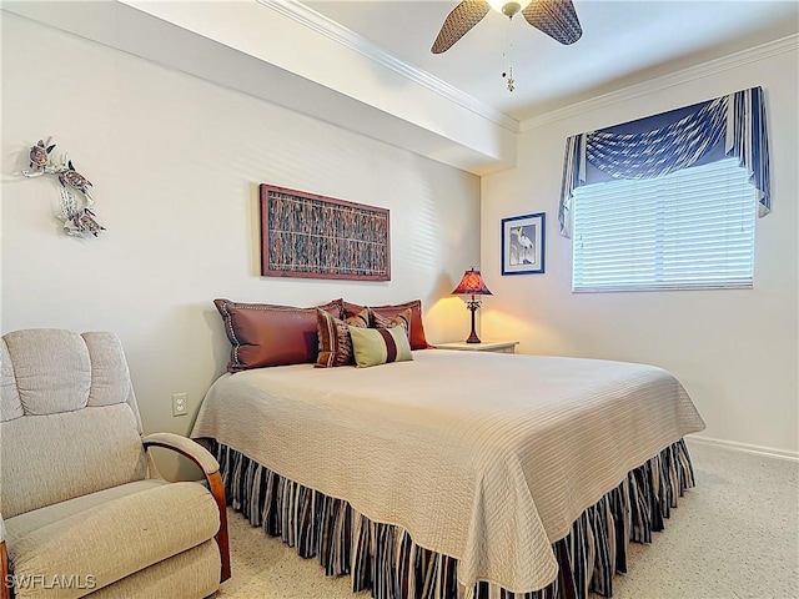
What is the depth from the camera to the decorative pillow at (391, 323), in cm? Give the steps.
Opposite edges: (369, 317), (410, 317)
Physical size parallel to the image plane: about 27.7 cm
Size in the image = 410 - 369 = 41 px
Focal length: about 440 px
Distance = focal length * physical size / size in the image = 440 * 27.7 / 41 = 297.3 cm
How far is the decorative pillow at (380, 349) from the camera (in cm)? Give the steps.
Opposite edges: (351, 346), (410, 346)
Physical size parallel to the image plane: about 34.9 cm
Size in the image = 410 - 351 = 59 px
Distance = focal length * physical size / size in the image = 440 * 34.9 / 59 = 260.3 cm
